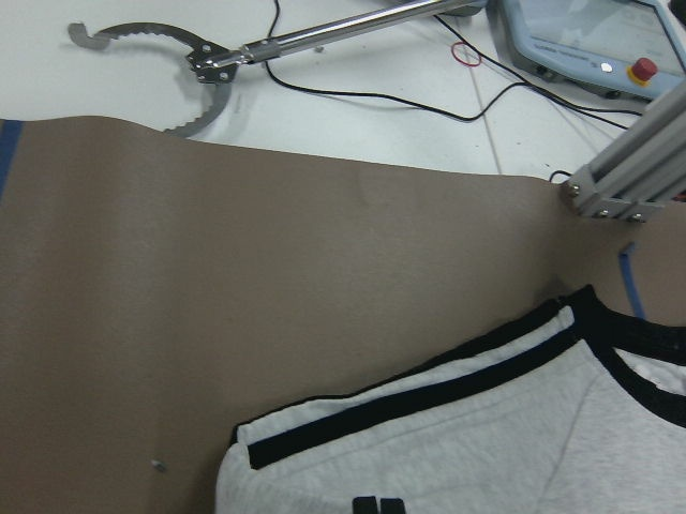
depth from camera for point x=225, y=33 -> 51.4 centimeters
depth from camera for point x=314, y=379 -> 25.7 centimeters
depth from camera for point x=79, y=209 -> 26.2 centimeters
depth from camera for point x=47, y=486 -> 20.2 centimeters
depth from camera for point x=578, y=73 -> 61.6 centimeters
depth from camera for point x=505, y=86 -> 60.8 centimeters
